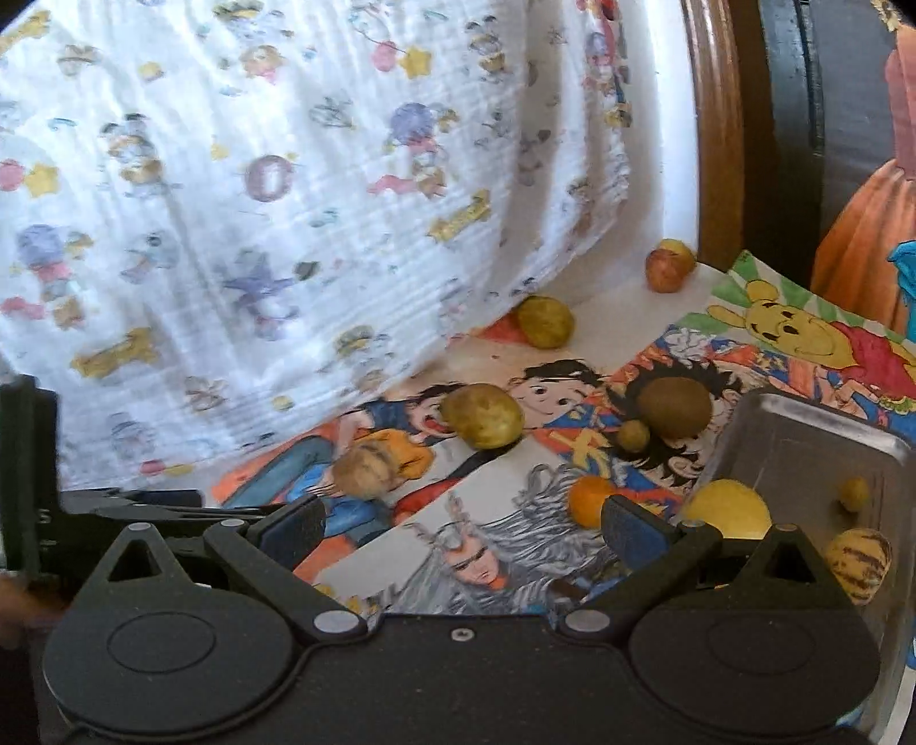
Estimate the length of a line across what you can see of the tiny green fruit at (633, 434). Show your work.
Actual size ≈ 2.7 cm
Edges: (623, 451), (642, 422)
Size in the image = √((642 − 623)² + (451 − 422)²) = 35 px
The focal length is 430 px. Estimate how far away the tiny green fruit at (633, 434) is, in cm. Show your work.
Distance from the camera = focal length × actual size ÷ size in the image = 430 × 2.7 ÷ 35 = 33.2 cm
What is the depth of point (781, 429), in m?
0.306
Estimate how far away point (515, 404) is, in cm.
33.6
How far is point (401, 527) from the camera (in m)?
0.295
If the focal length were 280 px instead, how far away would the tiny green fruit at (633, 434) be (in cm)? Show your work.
Distance from the camera = focal length × actual size ÷ size in the image = 280 × 2.7 ÷ 35 = 21.6 cm
